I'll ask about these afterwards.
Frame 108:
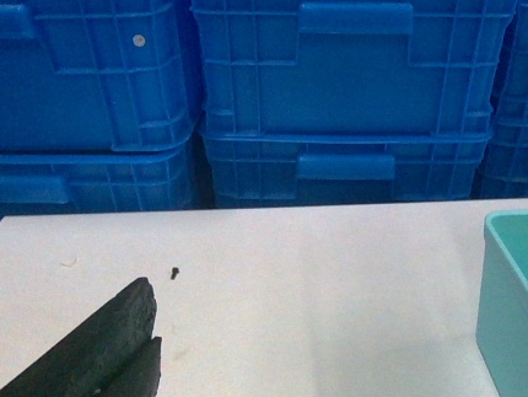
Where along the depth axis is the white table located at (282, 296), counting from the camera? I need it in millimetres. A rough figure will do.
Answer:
Approximately 415 millimetres
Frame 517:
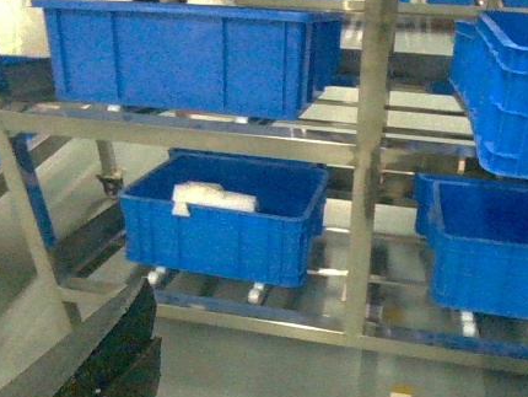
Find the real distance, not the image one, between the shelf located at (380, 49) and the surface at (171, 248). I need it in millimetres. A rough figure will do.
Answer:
Approximately 655 millimetres
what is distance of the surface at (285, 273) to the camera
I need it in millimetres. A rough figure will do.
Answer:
Approximately 1058 millimetres
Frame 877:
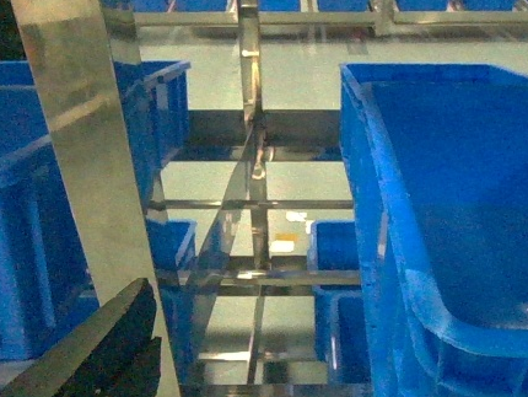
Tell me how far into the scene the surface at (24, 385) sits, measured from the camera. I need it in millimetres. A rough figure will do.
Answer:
Approximately 75 millimetres
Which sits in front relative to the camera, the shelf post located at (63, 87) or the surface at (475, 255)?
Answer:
The shelf post located at (63, 87)
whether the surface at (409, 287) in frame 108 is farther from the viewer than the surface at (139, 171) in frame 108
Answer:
No
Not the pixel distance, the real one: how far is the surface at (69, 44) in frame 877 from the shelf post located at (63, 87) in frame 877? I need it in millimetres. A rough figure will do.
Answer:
Approximately 21 millimetres
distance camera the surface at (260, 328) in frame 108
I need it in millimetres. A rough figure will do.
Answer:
Approximately 387 millimetres
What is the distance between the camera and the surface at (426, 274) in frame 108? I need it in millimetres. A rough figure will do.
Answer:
Approximately 423 millimetres
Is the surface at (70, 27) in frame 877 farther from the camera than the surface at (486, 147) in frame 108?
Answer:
No
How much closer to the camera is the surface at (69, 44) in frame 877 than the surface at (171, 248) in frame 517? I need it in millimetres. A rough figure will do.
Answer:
890 millimetres
